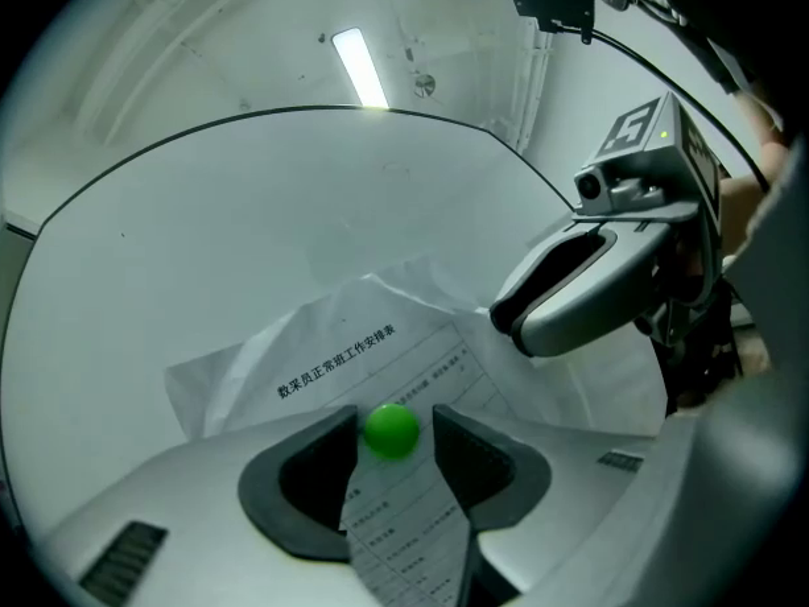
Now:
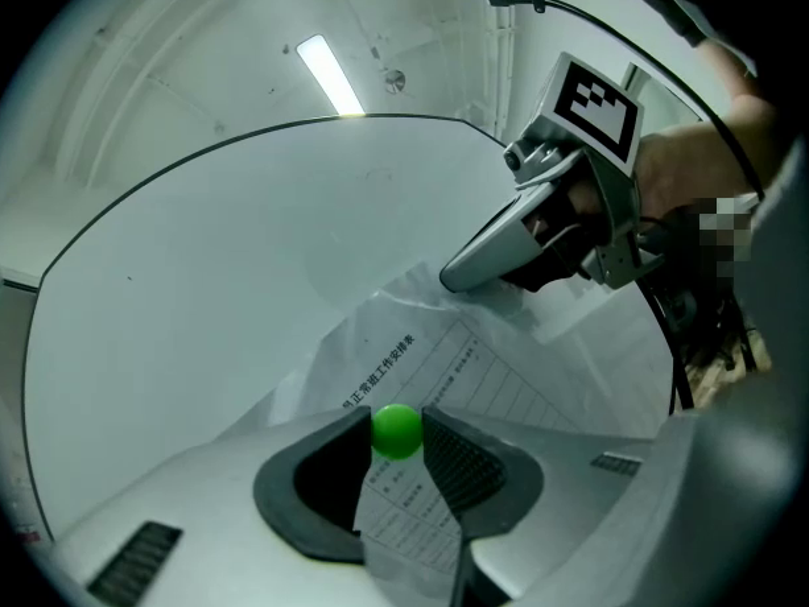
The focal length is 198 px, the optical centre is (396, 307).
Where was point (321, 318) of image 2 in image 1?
[306, 295]
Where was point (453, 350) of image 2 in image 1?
[440, 352]
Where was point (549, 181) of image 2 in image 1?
moved
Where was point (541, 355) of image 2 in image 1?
[534, 375]
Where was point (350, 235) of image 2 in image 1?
[353, 219]
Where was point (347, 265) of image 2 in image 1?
[344, 247]
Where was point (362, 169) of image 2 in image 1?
[379, 159]
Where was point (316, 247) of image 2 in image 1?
[316, 225]
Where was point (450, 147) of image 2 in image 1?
[472, 155]
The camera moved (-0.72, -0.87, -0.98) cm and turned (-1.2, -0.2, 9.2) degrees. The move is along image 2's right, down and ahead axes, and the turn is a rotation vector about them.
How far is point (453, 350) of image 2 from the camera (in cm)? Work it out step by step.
Same point in image 1: (440, 352)
Lens distortion: small
Corrected for the turn = (440, 352) rotated by (1.2, 0.2, -9.2) degrees = (447, 340)
Parallax in y = 340 − 350 = -10 px
Pixels from centre = 340 − 307 = 33 px
Depth = (focal length × move down − pixels from centre × move ahead) / parallax = (198 × (-0.87) − 33 × (-0.98)) / (-10) = (-172.26 − (-32.34)) / (-10) = -139.92 / (-10) = 14.0 cm
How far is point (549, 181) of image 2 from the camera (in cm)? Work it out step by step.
Same point in image 1: it moved, so can't triangulate
Depth ≈ 9.4 cm
